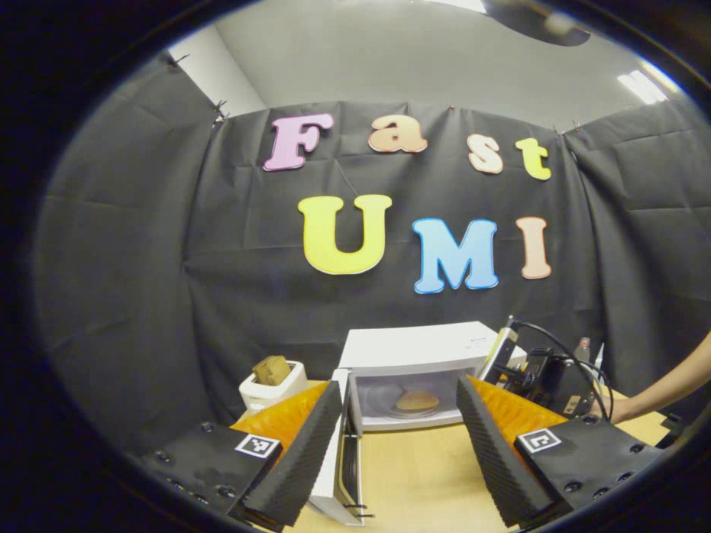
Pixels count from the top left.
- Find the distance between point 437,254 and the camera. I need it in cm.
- ~89.0cm
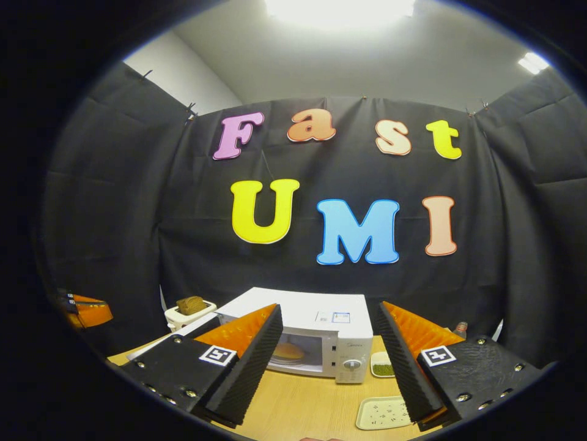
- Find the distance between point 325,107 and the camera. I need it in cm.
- ~86.5cm
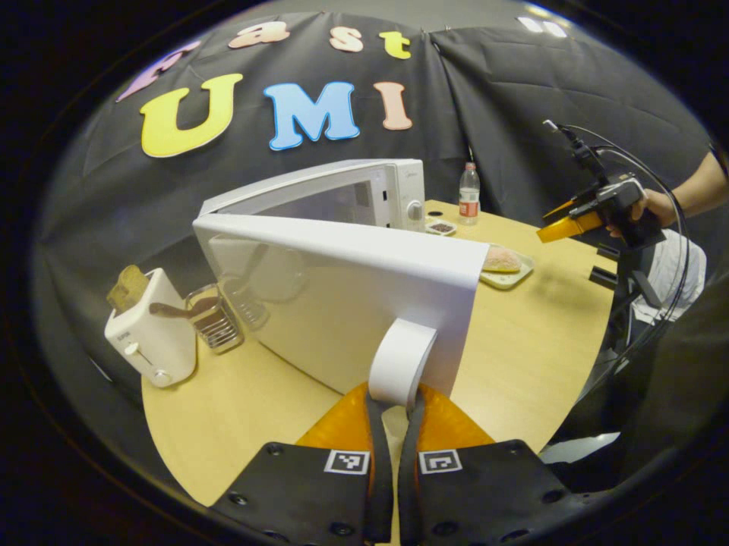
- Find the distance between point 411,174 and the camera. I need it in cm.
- ~46.3cm
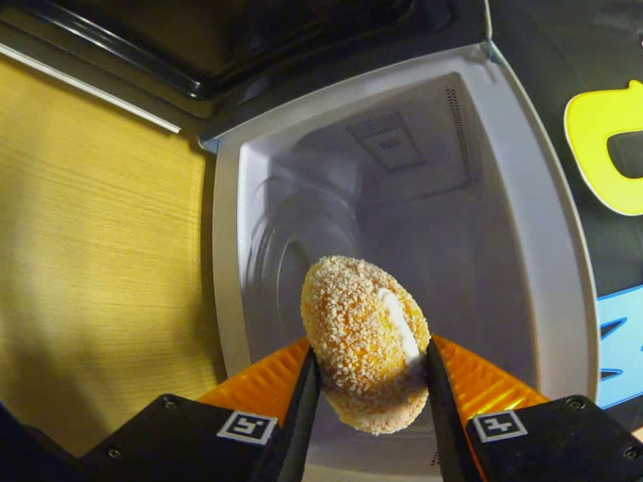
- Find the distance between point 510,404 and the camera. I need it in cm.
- ~6.9cm
